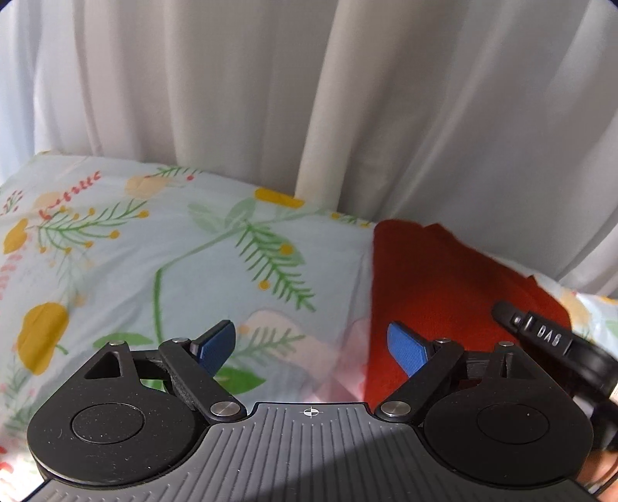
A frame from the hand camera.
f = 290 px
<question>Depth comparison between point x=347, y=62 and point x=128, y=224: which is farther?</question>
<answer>Point x=128, y=224</answer>
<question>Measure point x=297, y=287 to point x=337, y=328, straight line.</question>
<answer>5.2cm</answer>
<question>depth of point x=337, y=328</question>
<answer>23.9cm</answer>
